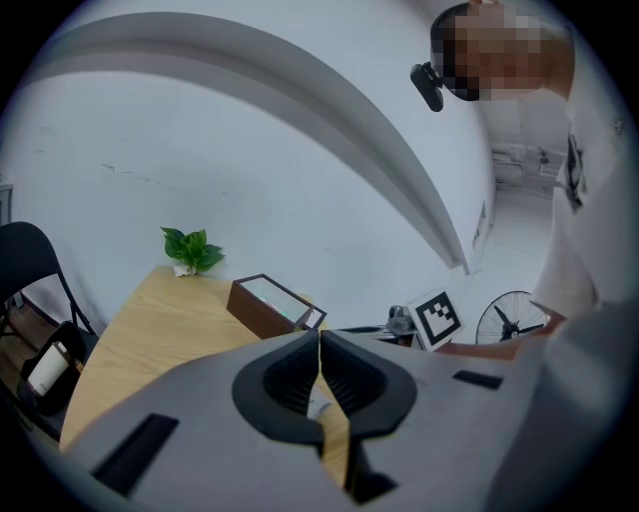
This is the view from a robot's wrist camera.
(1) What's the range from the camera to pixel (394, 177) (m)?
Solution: around 0.681 metres
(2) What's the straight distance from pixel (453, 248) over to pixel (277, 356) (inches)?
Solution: around 71.8 inches
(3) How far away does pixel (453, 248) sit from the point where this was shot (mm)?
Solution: around 1243 millimetres
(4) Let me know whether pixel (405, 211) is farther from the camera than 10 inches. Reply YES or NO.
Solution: YES
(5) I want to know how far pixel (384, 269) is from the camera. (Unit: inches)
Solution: around 34.8 inches
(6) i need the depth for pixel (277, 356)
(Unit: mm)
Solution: around 65 millimetres
